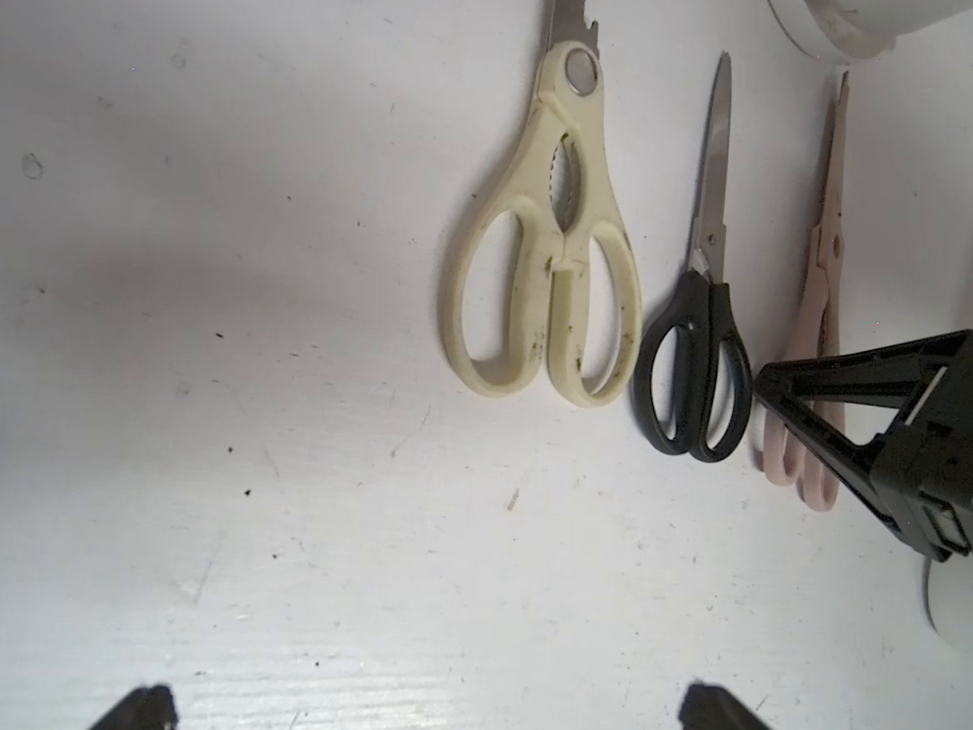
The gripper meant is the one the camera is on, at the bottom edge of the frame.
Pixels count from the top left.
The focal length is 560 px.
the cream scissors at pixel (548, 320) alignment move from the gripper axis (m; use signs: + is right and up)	(0.040, 0.021)
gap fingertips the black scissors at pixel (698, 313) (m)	0.197
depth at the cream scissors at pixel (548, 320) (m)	0.193
